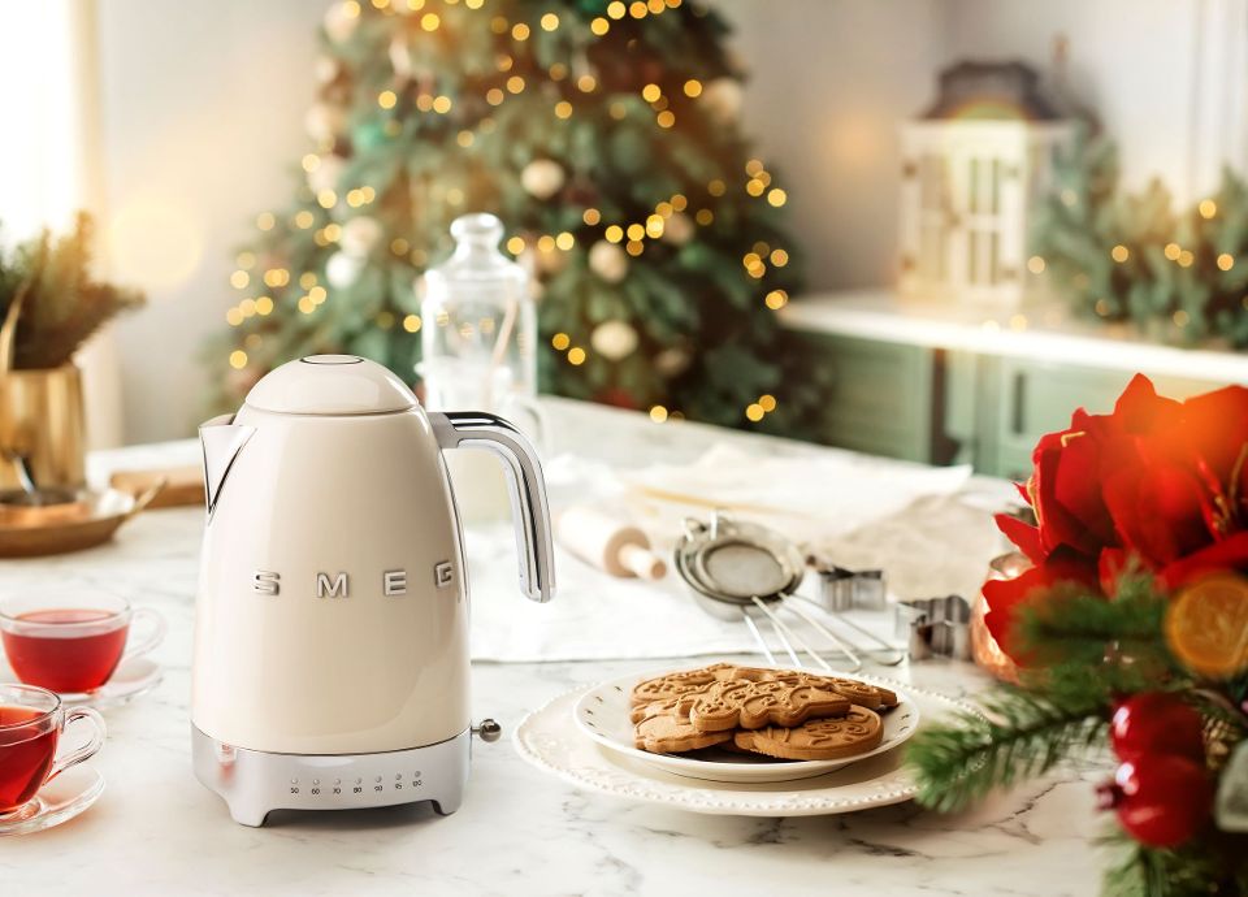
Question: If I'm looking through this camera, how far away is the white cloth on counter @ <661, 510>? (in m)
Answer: 1.930 m

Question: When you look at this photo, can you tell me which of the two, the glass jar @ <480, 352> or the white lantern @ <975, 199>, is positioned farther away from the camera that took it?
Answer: the white lantern

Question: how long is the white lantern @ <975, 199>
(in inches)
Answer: 15.5 in

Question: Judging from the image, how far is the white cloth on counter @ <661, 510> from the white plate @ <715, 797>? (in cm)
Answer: 66.6 cm

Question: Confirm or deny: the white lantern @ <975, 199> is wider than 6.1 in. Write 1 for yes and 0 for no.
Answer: 1

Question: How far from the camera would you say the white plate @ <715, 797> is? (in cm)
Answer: 127.9 cm

